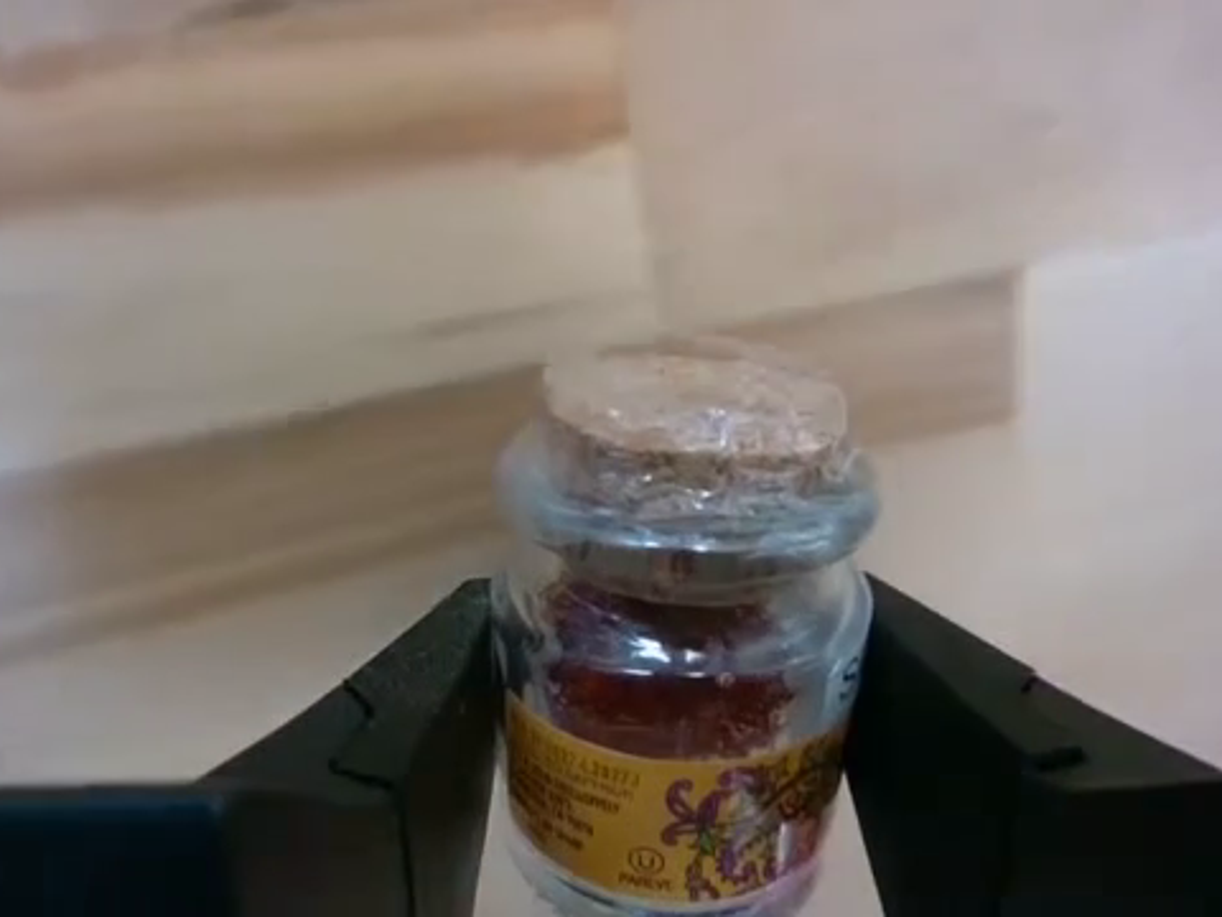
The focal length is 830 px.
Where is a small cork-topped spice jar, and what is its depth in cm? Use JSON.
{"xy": [681, 638], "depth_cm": 7.6}
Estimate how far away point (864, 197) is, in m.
0.106
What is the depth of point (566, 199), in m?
0.099
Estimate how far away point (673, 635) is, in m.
0.077
